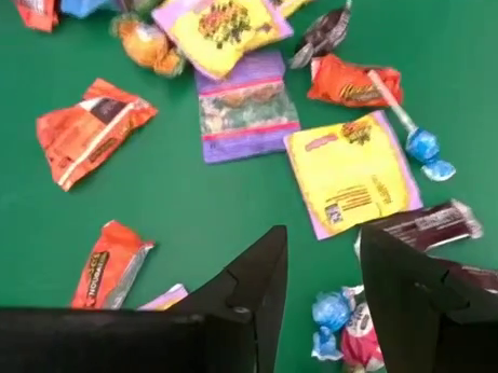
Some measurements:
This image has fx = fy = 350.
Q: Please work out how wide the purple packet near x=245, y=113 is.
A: 6.9 cm
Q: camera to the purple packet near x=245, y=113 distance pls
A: Somewhere near 26.5 cm.
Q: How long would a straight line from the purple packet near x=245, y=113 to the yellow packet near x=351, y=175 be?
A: Close to 9.1 cm.
